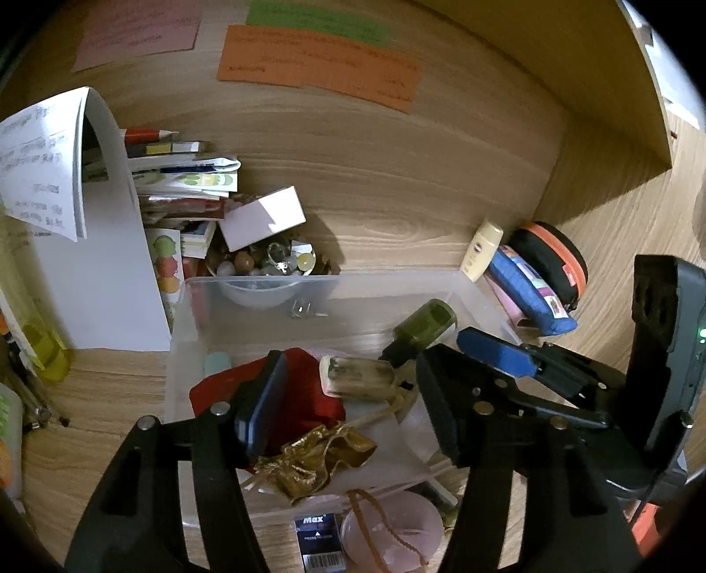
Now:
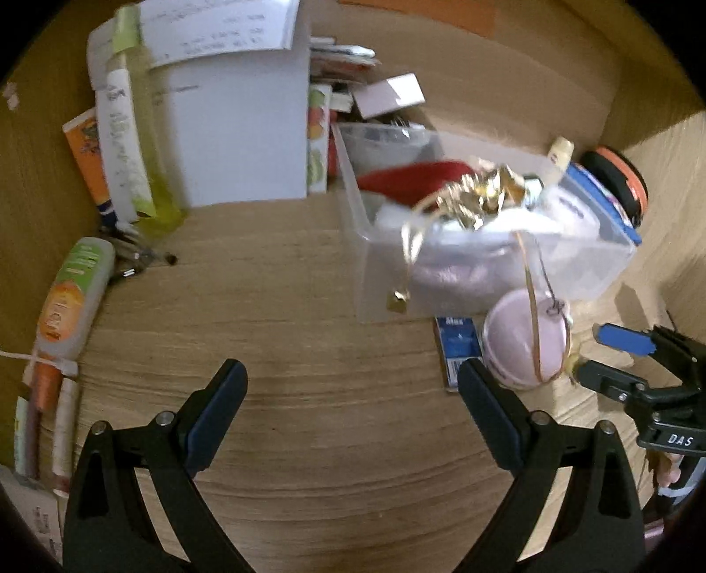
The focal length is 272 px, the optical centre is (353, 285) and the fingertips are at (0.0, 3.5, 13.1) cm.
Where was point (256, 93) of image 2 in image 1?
[100, 250]
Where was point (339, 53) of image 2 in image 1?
[185, 188]
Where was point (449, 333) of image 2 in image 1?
[306, 532]
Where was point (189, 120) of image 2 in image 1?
[51, 268]
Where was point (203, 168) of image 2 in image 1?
[75, 316]
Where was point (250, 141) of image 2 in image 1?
[108, 297]
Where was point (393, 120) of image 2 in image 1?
[271, 246]
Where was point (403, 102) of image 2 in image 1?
[278, 227]
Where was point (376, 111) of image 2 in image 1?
[245, 242]
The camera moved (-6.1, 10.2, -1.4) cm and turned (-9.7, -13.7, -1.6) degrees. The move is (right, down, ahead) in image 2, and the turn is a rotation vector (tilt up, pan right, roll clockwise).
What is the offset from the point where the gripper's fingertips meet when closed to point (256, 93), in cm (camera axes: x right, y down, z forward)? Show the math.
In image 1: (100, 250)
Lens distortion: too large to triangulate
Estimated depth ≈ 16.8 cm
Right of the camera ≈ -7.8 cm
Down from the camera ≈ -15.5 cm
Offset = (right, down, depth) - fingertips = (-7.8, -15.5, 16.8) - (0.0, 3.5, 13.1) = (-7.8, -19.0, 3.7) cm
Between the fingers? no
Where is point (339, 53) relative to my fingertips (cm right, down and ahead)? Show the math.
In image 1: (185, 188)
Lens distortion: too large to triangulate
Estimated depth ≈ 18.3 cm
Right of the camera ≈ -1.3 cm
Down from the camera ≈ -21.5 cm
Offset = (right, down, depth) - fingertips = (-1.3, -21.5, 18.3) - (0.0, 3.5, 13.1) = (-1.3, -25.0, 5.2) cm
Between the fingers? no
